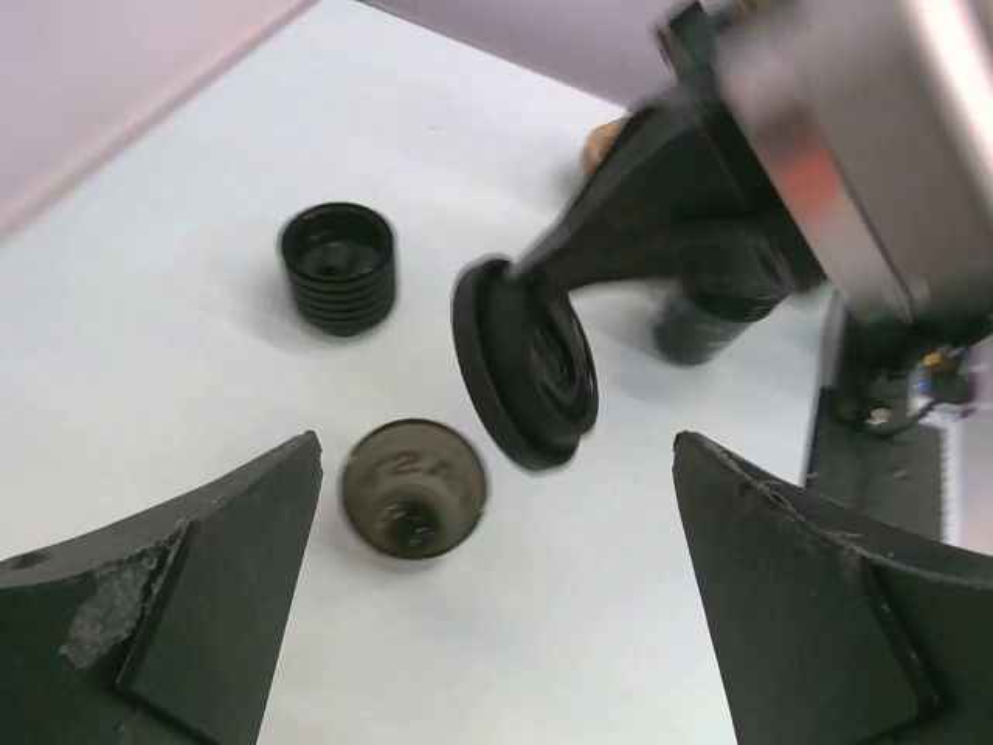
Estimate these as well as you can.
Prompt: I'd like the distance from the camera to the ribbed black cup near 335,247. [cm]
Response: 48.8 centimeters

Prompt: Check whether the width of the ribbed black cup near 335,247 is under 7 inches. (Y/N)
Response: Y

